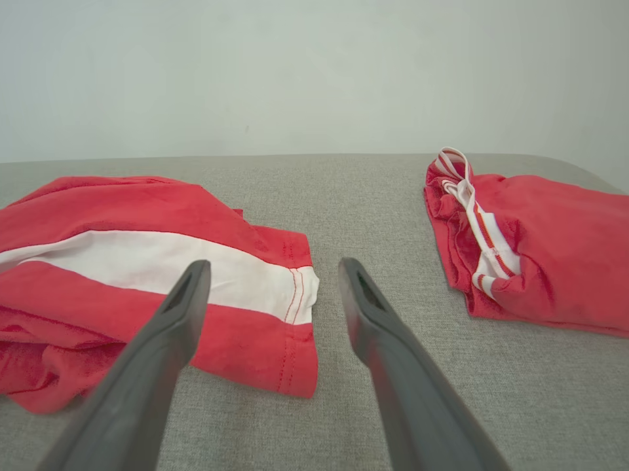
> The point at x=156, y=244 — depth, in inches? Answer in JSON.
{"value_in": 7.1}
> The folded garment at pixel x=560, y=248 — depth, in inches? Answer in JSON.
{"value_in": 7.7}
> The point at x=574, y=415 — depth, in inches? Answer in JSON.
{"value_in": 6.3}
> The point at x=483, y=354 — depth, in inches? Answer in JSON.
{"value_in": 7.3}
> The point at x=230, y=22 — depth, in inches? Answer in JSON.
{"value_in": 20.5}
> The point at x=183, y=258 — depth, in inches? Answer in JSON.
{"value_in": 7.0}
